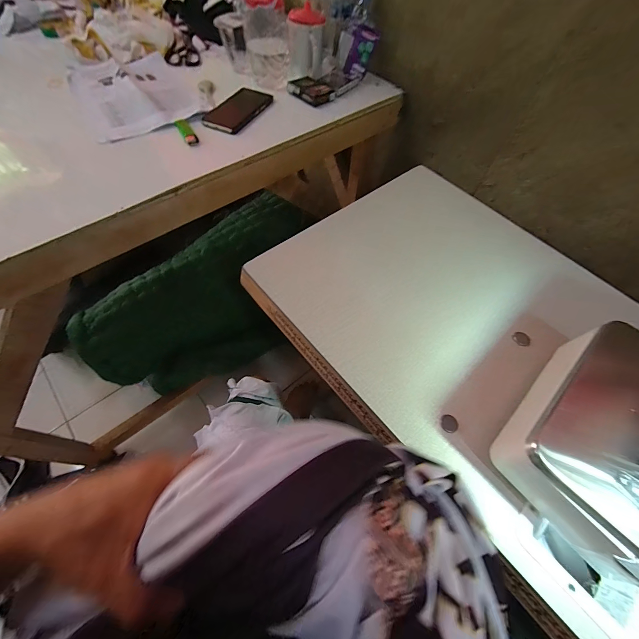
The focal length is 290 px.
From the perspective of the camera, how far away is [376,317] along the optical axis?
1.480 ft

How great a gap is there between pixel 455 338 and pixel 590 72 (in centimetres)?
49.1

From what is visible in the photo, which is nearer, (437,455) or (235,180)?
(437,455)

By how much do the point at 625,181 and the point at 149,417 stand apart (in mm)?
1354

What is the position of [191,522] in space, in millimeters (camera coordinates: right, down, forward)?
(-81, 128, 186)

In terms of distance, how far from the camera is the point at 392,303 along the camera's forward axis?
0.471m

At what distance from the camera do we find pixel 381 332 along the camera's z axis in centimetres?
43.8

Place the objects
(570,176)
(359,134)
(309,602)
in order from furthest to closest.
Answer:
(359,134), (570,176), (309,602)

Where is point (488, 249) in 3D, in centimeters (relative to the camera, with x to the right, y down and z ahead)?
(30.6, -12.6, 53.1)

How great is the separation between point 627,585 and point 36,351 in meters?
0.904

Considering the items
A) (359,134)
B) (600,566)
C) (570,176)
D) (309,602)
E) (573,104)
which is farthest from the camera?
(359,134)

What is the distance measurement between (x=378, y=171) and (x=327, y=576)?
35.52 inches

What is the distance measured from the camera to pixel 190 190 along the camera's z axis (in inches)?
19.57

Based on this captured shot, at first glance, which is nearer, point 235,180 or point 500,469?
point 500,469

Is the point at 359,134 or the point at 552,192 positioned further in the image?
the point at 359,134

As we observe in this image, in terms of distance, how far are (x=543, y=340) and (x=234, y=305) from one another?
2.798 ft

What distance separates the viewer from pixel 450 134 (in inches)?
27.36

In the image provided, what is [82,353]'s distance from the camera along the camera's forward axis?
0.953 meters

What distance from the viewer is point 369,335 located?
433 mm

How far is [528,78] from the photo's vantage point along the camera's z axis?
53.4cm

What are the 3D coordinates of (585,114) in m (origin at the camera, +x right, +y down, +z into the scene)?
(0.460, -0.355, 0.508)

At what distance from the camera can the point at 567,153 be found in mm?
553

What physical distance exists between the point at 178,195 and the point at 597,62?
705 millimetres
